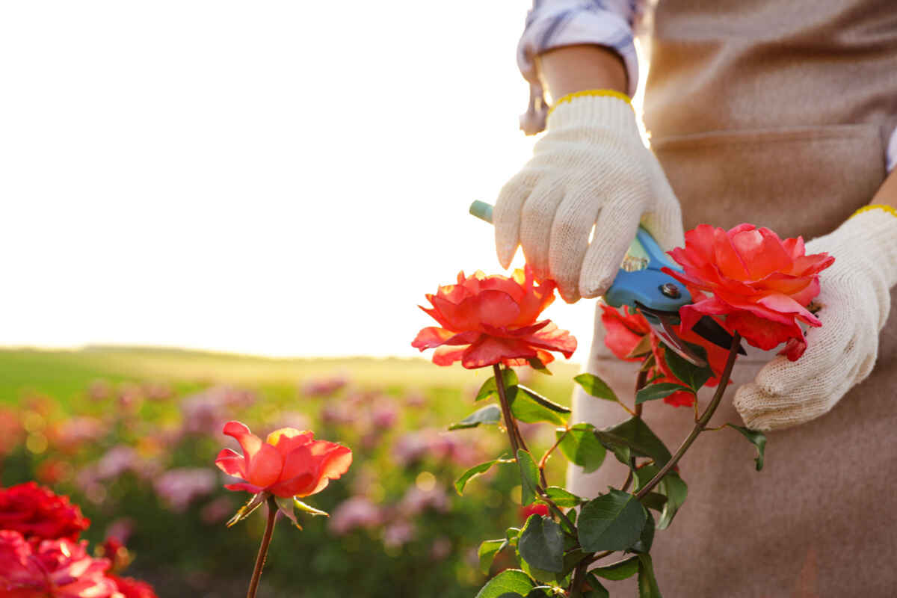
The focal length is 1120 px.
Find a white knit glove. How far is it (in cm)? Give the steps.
Pixel: (586, 196)
Edge pixels: (552, 278), (625, 97)
Span in the image = √((625 - 552)² + (278 - 97)²) = 195 px
Real span ≈ 14.9 cm
Depth = focal length × real span / span in the image = 1120 × 14.9 / 195 = 85.6 cm
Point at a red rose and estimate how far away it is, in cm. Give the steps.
Pixel: (752, 283)
Edge pixels: (674, 250), (820, 323)
Span in the image = √((820 - 674)² + (323 - 250)²) = 163 px
Real span ≈ 9.8 cm
Depth = focal length × real span / span in the image = 1120 × 9.8 / 163 = 67.3 cm
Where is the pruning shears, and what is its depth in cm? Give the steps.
Pixel: (650, 292)
Edge pixels: (478, 201), (741, 354)
Span in the image = √((741 - 478)² + (354 - 201)²) = 304 px
Real span ≈ 21.0 cm
Depth = focal length × real span / span in the image = 1120 × 21.0 / 304 = 77.4 cm
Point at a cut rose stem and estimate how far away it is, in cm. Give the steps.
Pixel: (701, 421)
Edge pixels: (640, 498), (739, 334)
Span in the image = √((739 - 640)² + (498 - 334)²) = 192 px
Real span ≈ 11.7 cm
Depth = focal length × real span / span in the image = 1120 × 11.7 / 192 = 68.2 cm
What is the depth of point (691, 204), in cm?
98.6
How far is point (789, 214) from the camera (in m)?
0.960
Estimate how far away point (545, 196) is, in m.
0.832
